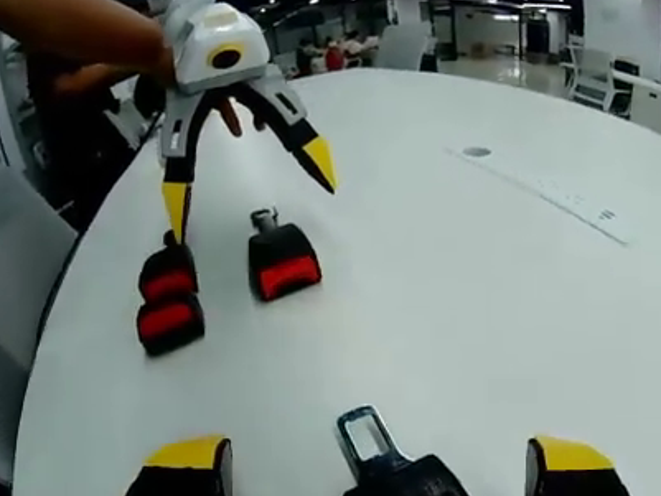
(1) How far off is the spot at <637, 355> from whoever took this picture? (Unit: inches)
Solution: 5.8 inches or so.
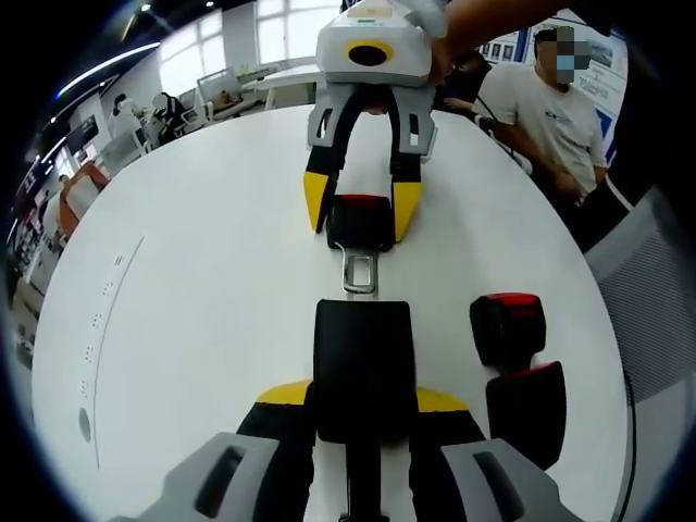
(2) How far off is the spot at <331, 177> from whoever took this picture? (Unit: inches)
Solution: 6.7 inches or so.
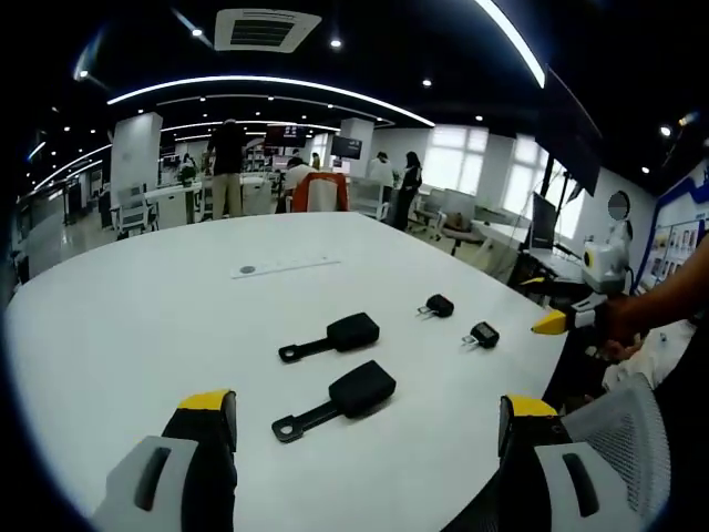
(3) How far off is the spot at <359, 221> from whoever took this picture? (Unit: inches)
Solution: 46.8 inches or so.
